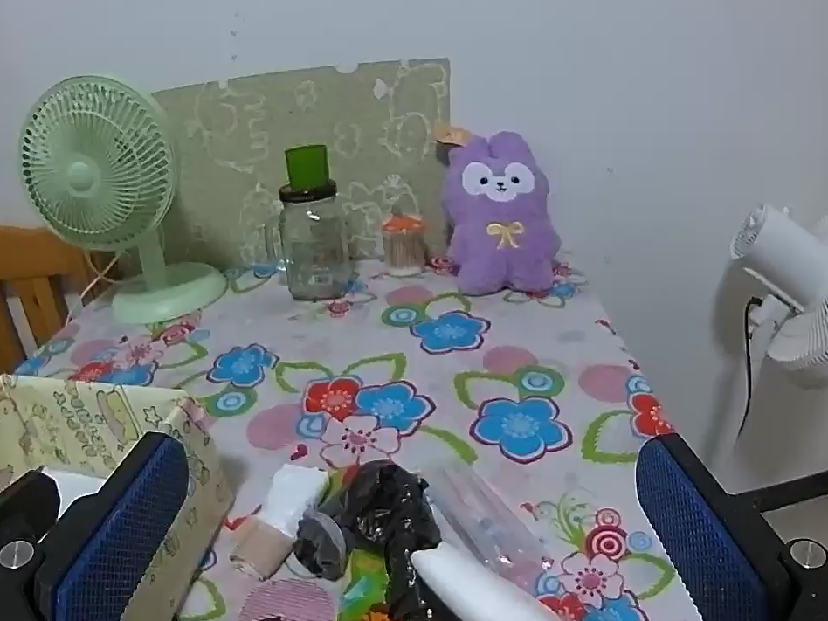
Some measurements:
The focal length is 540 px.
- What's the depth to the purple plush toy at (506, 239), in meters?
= 0.638
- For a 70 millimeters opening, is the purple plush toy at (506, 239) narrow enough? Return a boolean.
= false
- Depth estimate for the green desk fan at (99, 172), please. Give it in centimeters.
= 52.4
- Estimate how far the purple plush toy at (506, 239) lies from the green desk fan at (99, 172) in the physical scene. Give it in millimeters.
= 484
